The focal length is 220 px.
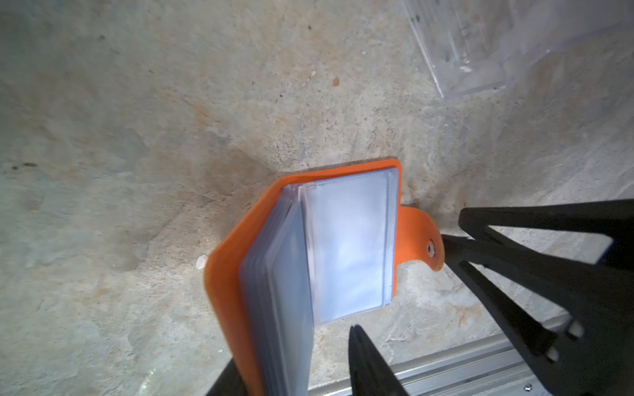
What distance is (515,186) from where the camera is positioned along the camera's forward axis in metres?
0.165

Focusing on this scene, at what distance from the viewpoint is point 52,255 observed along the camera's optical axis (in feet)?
0.361

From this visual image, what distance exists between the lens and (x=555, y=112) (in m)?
0.151

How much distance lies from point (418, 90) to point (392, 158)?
0.121 feet

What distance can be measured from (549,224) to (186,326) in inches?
8.32

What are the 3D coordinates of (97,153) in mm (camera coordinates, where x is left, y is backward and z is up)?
(95, -101, 25)

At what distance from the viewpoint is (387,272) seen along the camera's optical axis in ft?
0.504

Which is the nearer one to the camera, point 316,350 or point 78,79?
point 78,79

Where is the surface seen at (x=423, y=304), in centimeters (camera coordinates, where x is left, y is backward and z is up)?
(-9.8, -18.3, -7.3)

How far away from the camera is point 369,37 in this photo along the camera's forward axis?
110 mm

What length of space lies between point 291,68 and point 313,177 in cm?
5.2

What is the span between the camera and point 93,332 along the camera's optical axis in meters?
0.127

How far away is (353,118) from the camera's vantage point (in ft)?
0.398

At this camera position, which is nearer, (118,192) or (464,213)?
(118,192)

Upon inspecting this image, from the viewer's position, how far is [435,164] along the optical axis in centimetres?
14.3

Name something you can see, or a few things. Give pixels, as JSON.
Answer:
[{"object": "clear rack", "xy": [481, 51]}, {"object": "card holder", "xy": [236, 246]}]

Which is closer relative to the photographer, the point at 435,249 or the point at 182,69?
the point at 182,69

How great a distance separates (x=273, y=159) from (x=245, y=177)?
1.7 centimetres
